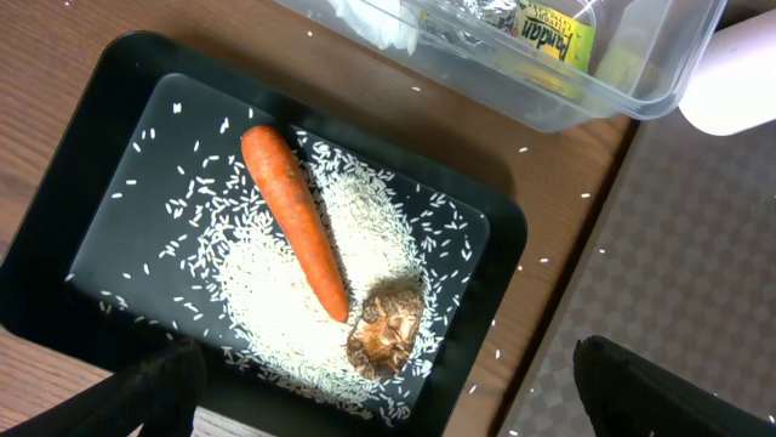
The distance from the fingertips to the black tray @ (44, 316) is 25 cm.
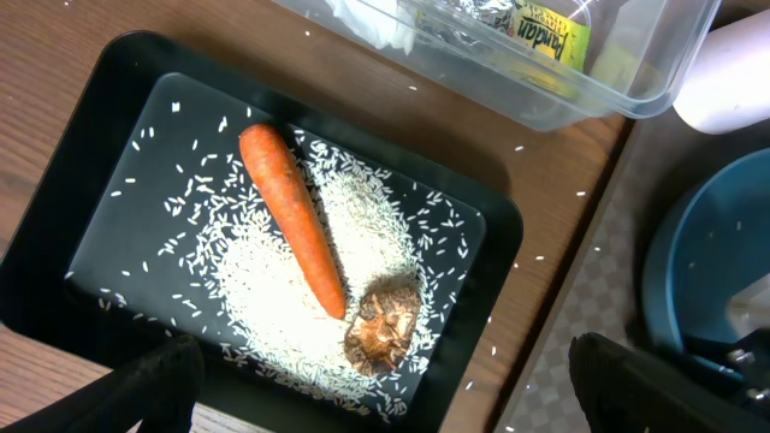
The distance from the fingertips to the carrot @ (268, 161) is 18 cm.
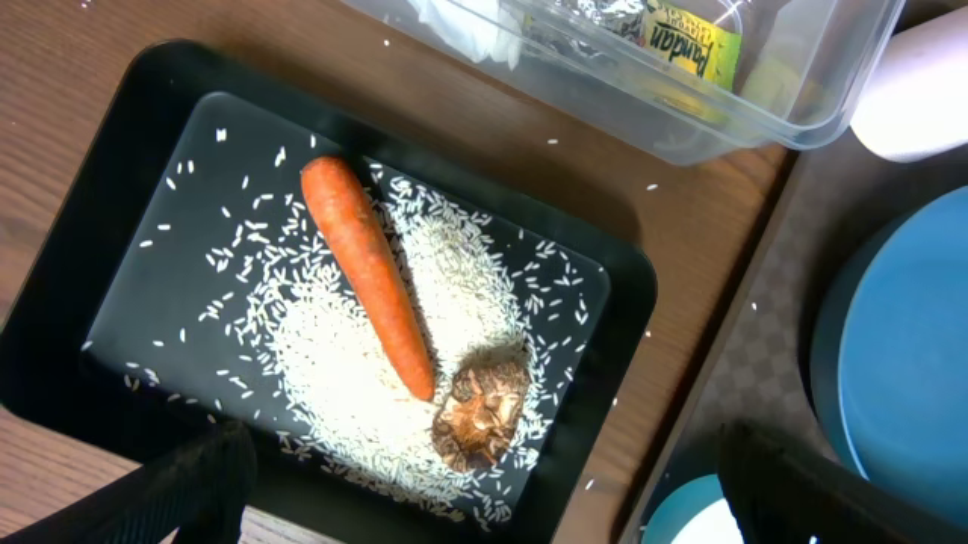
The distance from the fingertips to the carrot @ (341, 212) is 17 cm.
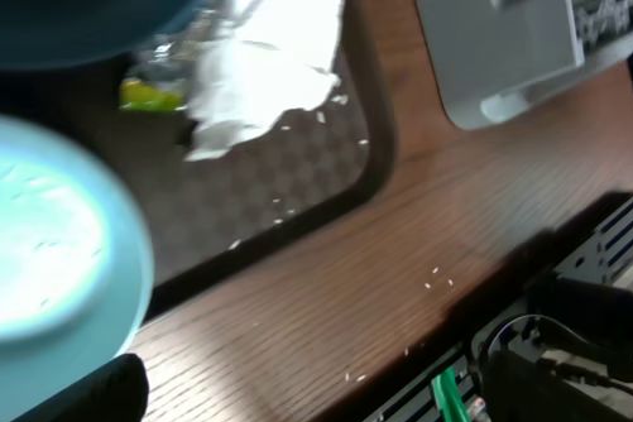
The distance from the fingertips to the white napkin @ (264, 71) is 16 cm.
